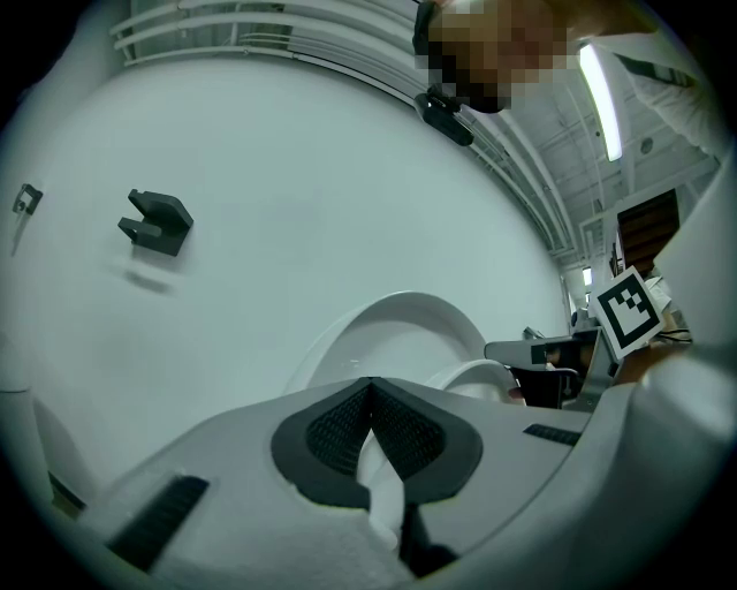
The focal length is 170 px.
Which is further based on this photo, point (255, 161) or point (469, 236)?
point (469, 236)

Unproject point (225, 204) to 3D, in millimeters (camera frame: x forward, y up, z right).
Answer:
(283, 186, -299)

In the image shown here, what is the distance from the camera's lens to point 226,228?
0.901 feet

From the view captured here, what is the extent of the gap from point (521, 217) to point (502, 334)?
59.94 inches

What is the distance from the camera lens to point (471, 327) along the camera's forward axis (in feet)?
0.82

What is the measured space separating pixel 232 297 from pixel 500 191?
197.0cm

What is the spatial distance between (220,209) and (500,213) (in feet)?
4.99

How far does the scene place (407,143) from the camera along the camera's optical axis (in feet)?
2.31

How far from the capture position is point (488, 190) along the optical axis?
1.07m

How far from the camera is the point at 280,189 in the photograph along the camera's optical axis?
0.34 m

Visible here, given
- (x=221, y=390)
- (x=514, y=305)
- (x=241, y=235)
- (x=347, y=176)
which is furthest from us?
(x=514, y=305)

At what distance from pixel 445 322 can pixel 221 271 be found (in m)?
0.38

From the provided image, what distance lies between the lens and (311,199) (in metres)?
0.37

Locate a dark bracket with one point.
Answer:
[156,222]

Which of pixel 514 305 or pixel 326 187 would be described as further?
pixel 514 305

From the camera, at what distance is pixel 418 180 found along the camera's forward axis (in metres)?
0.62

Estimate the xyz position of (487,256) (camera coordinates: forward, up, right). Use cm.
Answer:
(73.2, 17.5, 57.2)

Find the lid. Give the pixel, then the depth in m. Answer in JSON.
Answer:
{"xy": [403, 327], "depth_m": 0.211}

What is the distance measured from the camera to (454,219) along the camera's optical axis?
662 millimetres
